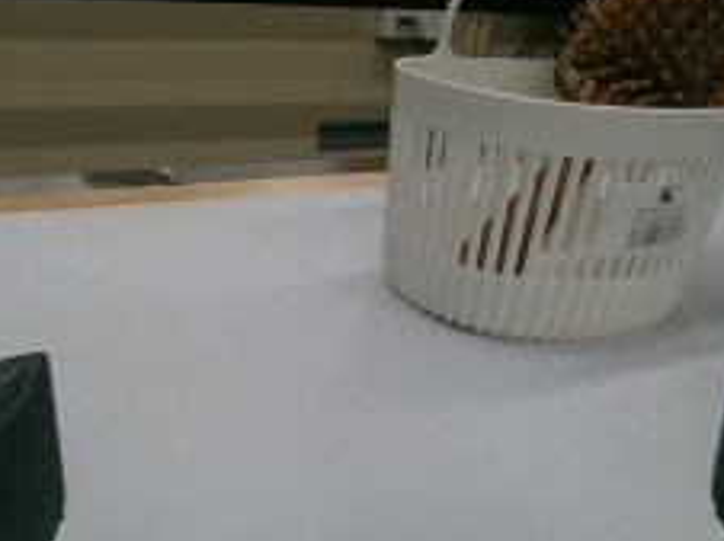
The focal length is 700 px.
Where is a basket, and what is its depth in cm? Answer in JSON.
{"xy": [562, 206], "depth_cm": 26.6}
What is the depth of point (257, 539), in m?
0.194
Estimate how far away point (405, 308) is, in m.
0.324
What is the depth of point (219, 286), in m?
0.331
